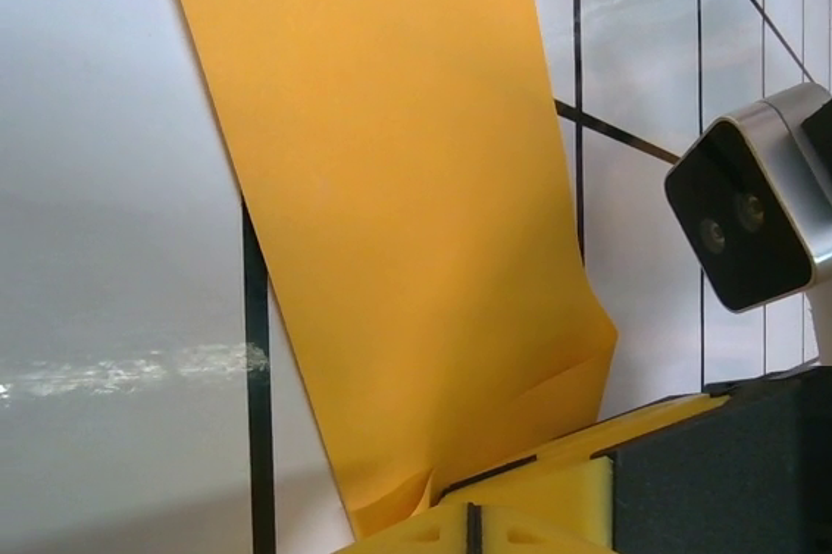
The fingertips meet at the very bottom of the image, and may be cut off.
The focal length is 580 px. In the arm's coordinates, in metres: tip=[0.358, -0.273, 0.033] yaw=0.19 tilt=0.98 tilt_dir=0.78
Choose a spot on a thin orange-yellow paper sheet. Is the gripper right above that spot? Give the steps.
Thin orange-yellow paper sheet: pixel (385, 105)
Going straight down, the gripper lands at: (376, 507)
Gap right in the image ≈ 0.000 m
Gap up in the image ≈ 0.076 m
Image right, in the arm's axes = (cos(yaw), sin(yaw)) = (cos(0.19), sin(0.19)) = (0.982, 0.189)
Image up, in the arm's axes = (-sin(yaw), cos(yaw)) = (-0.189, 0.982)
Move = gap right × image right + gap up × image up = 0.000 × (0.982, 0.189) + 0.076 × (-0.189, 0.982) = (-0.014, 0.075) m
Goal = tip + move = (0.358, -0.273) + (-0.014, 0.075) = (0.344, -0.198) m
Distance to move = √((-0.014)² + 0.075²) = 0.076 m
Lined up (within 0.02 m)? 0.076 ≥ 0.02, so no
